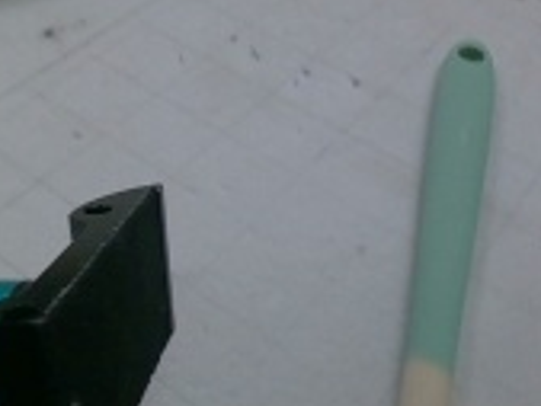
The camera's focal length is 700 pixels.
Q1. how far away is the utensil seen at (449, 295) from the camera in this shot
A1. 5.6 inches.

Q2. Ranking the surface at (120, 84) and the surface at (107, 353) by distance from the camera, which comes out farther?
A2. The surface at (120, 84).

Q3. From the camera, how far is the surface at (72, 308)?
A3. 2.9 inches.

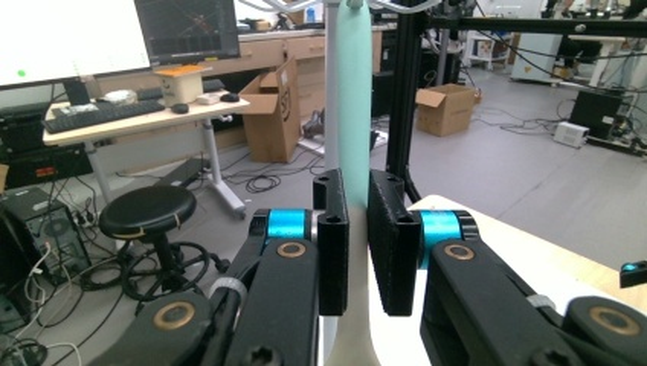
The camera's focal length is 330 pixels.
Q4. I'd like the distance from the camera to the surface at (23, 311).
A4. 48.9 inches.

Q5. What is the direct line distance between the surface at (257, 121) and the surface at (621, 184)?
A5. 95.5 inches.

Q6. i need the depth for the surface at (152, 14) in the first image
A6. 8.3 inches.

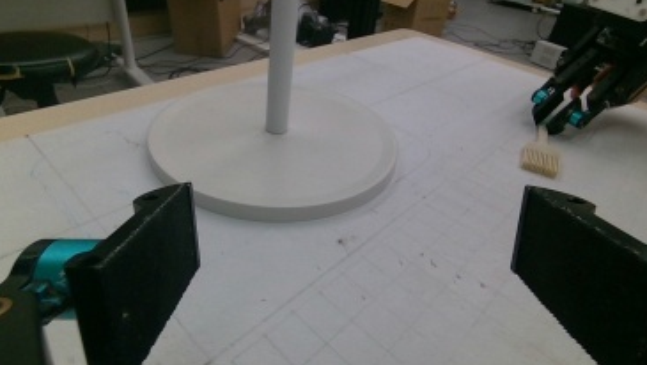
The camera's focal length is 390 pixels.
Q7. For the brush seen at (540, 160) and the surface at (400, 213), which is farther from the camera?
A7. The brush seen at (540, 160).

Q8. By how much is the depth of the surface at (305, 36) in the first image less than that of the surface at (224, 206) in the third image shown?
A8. 1.8 inches.

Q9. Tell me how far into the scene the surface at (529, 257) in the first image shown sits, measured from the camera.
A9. 6.1 inches.

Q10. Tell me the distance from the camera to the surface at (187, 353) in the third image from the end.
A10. 5.5 inches.

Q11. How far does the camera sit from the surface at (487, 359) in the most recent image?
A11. 7.5 inches.

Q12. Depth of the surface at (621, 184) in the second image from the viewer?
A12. 83.0 inches.

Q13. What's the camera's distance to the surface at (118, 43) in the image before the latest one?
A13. 55.4 inches.

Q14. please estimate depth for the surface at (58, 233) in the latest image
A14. 8.8 inches.

